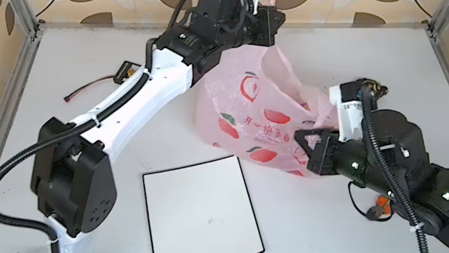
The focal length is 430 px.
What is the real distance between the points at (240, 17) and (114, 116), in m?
0.26
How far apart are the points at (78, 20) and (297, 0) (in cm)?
64.4
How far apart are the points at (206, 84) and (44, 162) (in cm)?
41.1
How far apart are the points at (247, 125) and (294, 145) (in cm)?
10.6
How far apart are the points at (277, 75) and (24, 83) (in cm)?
68.1
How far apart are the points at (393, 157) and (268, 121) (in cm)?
34.3
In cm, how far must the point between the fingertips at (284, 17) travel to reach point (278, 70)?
11.0
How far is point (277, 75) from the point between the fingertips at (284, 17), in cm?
11.9
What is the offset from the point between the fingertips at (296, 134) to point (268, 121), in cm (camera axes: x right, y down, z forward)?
-3.0, -0.7, 12.7
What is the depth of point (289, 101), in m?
0.79
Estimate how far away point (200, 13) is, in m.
0.65
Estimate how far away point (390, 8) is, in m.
1.22
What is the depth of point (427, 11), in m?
1.24
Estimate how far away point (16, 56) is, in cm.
123.0
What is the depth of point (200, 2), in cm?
63.7
